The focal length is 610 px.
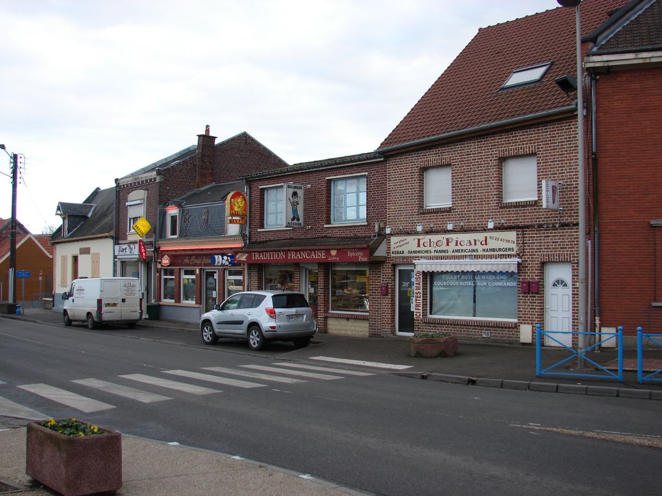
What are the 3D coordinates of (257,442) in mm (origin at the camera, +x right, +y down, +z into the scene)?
(-880, 2325, 7316)

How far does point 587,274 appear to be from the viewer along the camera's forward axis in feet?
48.5

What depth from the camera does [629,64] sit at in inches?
567

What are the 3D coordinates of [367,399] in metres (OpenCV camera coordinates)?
(0.61, 2.50, 10.14)

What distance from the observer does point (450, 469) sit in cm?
618

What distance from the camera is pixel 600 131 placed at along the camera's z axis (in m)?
14.8

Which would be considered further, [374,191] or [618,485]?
[374,191]

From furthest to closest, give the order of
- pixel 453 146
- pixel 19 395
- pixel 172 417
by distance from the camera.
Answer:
pixel 453 146, pixel 19 395, pixel 172 417

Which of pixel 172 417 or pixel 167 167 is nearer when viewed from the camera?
pixel 172 417

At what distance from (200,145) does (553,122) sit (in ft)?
67.3

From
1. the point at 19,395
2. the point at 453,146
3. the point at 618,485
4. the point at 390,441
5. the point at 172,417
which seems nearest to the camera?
the point at 618,485

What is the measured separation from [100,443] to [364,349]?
12318 mm

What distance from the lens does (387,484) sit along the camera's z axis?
577cm

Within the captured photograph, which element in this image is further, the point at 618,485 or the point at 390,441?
the point at 390,441

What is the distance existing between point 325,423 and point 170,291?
22548mm

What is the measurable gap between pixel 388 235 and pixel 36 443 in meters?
14.7

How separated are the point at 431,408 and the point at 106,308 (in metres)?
19.1

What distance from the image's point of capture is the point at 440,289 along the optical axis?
18.2 m

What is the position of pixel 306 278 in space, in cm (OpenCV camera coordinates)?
(-92, 112, 2258)

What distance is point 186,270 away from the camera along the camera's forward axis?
2838cm

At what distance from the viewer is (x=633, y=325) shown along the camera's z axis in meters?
14.2

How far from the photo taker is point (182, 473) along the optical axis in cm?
598

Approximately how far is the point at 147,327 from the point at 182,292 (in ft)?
8.51
